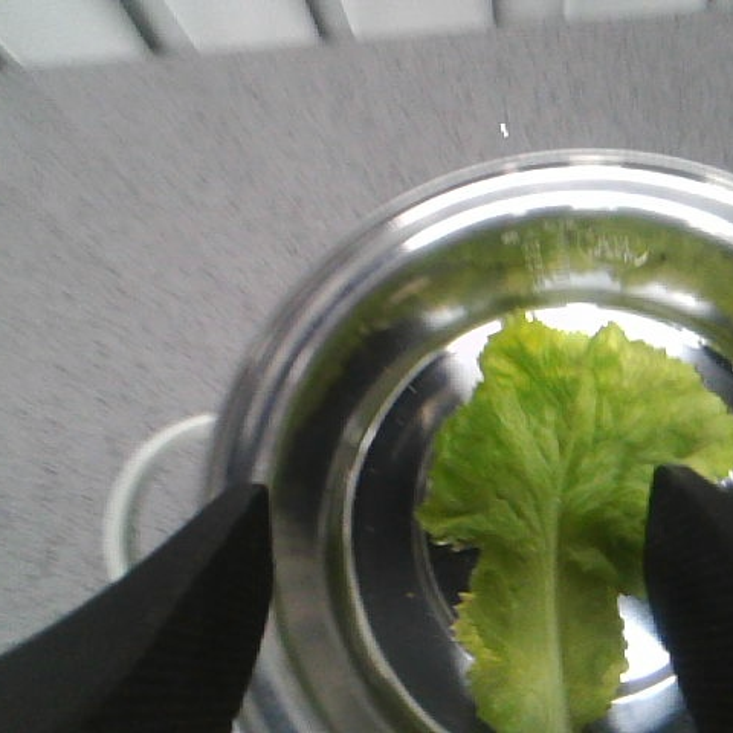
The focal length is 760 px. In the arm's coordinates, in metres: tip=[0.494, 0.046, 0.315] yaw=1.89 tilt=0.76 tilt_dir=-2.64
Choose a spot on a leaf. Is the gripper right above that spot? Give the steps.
Leaf: at (544, 464)
Where the gripper would land: (522, 580)
Gap right in the image ~ 0.009 m
Gap up in the image ~ 0.040 m
Image right, in the arm's axes = (cos(yaw), sin(yaw)) = (cos(1.89), sin(1.89)) = (-0.314, 0.949)
Image up, in the arm's axes = (-sin(yaw), cos(yaw)) = (-0.949, -0.314)
Move = gap right * image right + gap up * image up = 0.009 * (-0.314, 0.949) + 0.040 * (-0.949, -0.314) = (-0.041, -0.004) m
New position = tip + move = (0.494, 0.046) + (-0.041, -0.004) = (0.453, 0.042) m
Distance to move = sqrt((-0.041)**2 + (-0.004)**2) = 0.041 m
Lined up (within 0.02 m)? 0.041 >= 0.02, so no
